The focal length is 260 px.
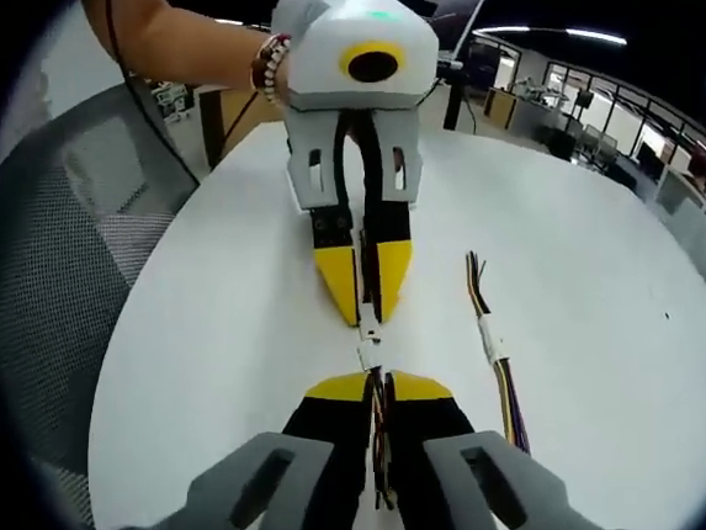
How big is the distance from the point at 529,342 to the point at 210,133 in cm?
210.1

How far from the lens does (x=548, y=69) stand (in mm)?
2930

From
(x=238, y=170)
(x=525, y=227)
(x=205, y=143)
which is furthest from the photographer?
(x=205, y=143)

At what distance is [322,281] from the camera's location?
0.18 m

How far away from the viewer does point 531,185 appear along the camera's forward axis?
325 millimetres

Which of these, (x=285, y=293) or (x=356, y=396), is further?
(x=285, y=293)

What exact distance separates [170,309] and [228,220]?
0.341 feet

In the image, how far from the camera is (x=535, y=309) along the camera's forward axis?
162mm

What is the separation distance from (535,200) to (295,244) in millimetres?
319

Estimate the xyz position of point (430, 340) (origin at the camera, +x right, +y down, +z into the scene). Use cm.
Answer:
(4.6, 4.6, 14.7)

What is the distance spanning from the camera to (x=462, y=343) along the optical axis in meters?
0.15

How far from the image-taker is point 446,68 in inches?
14.02

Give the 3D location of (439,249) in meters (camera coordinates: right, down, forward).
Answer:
(0.070, -0.013, 0.205)

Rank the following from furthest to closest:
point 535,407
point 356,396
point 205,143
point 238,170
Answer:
point 205,143, point 238,170, point 535,407, point 356,396

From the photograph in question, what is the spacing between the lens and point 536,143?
3022 millimetres

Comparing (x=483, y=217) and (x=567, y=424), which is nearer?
(x=567, y=424)

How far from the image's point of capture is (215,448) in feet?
0.31

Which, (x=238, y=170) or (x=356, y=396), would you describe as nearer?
(x=356, y=396)

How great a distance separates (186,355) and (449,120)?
74.0cm

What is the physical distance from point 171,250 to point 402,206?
7.77 inches

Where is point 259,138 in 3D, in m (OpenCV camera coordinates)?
(-0.162, -0.211, 0.384)

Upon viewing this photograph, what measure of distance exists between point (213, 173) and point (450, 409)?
0.35 meters

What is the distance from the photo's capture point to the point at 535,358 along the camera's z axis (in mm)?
134
